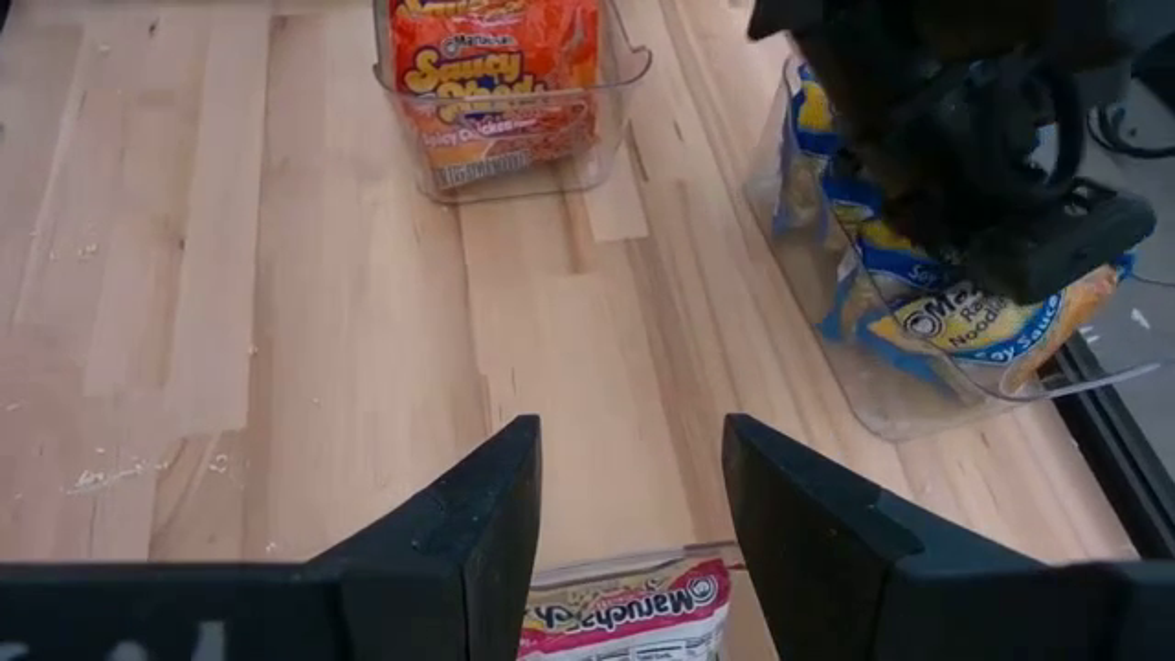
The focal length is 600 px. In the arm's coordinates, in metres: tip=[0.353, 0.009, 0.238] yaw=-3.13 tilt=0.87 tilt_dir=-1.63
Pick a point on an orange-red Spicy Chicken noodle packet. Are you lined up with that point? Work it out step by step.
Orange-red Spicy Chicken noodle packet: at (503, 48)
Spot straight below the gripper: (576, 565)
Offset right in the image ≈ -0.052 m
Offset up in the image ≈ 0.310 m
Image right, in the arm's axes = (cos(yaw), sin(yaw)) = (cos(-3.13), sin(-3.13)) = (-1.000, -0.012)
Image up, in the arm's axes = (-sin(yaw), cos(yaw)) = (0.012, -1.000)
Move = offset right * image right + offset up * image up = -0.052 * (-1.000, -0.012) + 0.310 * (0.012, -1.000) = (0.056, -0.309) m
Target = tip + move = (0.353, 0.009) + (0.056, -0.309) = (0.409, -0.300) m
Distance to move = sqrt(0.056^2 + (-0.309)^2) = 0.314 m
Lined up (within 0.02 m)? 0.314 >= 0.02, so no
